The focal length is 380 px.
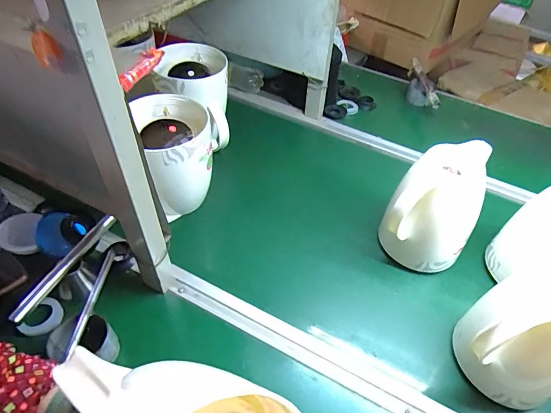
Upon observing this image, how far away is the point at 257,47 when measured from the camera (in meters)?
0.87

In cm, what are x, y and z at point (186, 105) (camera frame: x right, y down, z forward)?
(-14.9, -17.2, 65.8)

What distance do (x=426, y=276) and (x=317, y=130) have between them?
0.44 meters

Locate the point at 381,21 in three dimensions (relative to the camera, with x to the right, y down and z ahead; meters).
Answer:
(0.370, -0.644, 1.306)

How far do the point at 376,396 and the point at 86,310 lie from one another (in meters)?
0.42

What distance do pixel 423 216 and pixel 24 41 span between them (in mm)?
564

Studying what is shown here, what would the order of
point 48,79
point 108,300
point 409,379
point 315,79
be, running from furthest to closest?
1. point 315,79
2. point 108,300
3. point 409,379
4. point 48,79

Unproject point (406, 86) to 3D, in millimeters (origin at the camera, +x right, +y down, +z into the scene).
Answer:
(386, -354, 1099)

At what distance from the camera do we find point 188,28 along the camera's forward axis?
0.82 m

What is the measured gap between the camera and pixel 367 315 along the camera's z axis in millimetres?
634

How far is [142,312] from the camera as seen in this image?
0.62 metres

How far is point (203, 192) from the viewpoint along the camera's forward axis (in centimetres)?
72.4

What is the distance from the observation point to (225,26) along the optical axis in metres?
0.83

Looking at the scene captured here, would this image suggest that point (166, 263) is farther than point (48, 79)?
Yes

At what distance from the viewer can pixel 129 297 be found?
0.63m

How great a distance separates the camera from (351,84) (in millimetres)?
1108

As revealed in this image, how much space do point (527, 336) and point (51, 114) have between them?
65.1 cm

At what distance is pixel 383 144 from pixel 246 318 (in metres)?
0.56

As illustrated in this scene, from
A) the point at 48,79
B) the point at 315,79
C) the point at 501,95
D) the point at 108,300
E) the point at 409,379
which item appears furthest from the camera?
the point at 501,95

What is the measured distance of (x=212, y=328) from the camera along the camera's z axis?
604mm

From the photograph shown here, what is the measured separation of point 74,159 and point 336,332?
484 mm

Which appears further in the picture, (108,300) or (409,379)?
(108,300)

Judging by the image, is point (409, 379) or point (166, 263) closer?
point (409, 379)
